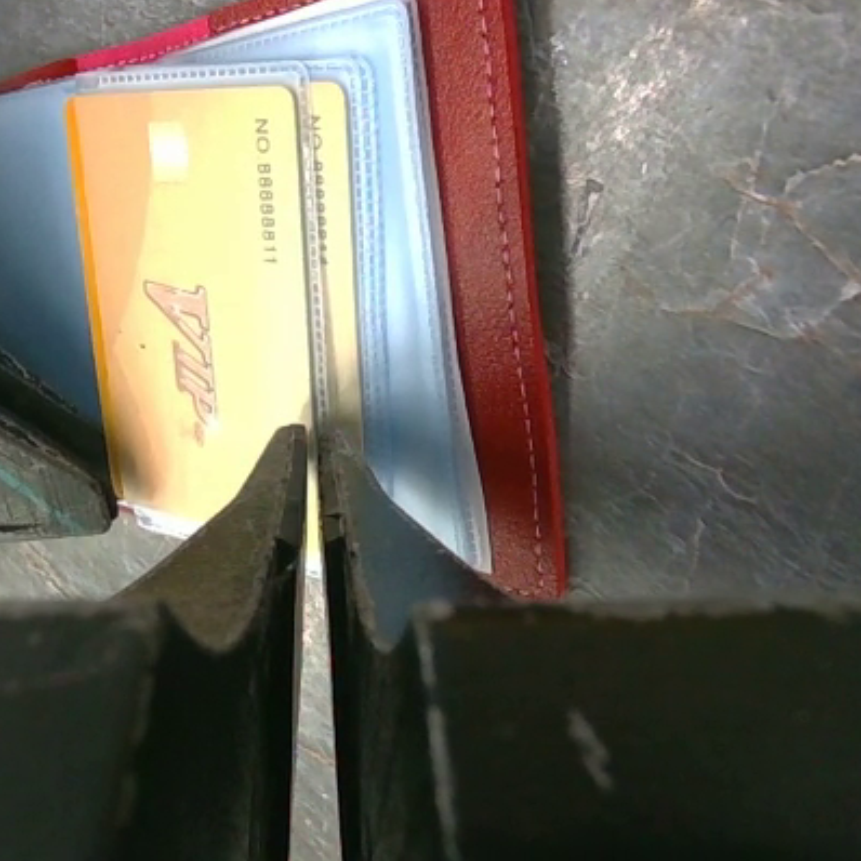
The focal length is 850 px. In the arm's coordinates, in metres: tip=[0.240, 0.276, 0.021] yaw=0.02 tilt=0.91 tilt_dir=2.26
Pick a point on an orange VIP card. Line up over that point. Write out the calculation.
Orange VIP card: at (184, 171)
Going straight down, the gripper lands at: (353, 429)
Error right in the picture ≈ -0.025 m
Error up in the picture ≈ 0.048 m
Picture right, in the arm's axes = (cos(yaw), sin(yaw)) = (cos(0.02), sin(0.02)) = (1.000, 0.020)
Picture up, in the arm's axes = (-sin(yaw), cos(yaw)) = (-0.020, 1.000)
Move = error right · picture right + error up · picture up = -0.025 · (1.000, 0.020) + 0.048 · (-0.020, 1.000) = (-0.026, 0.048) m
New position = tip + move = (0.240, 0.276) + (-0.026, 0.048) = (0.214, 0.324) m
Length of the move = √((-0.026)² + 0.048²) = 0.055 m
Lined up before the move (within 0.02 m)? 0.055 ≥ 0.02, so no
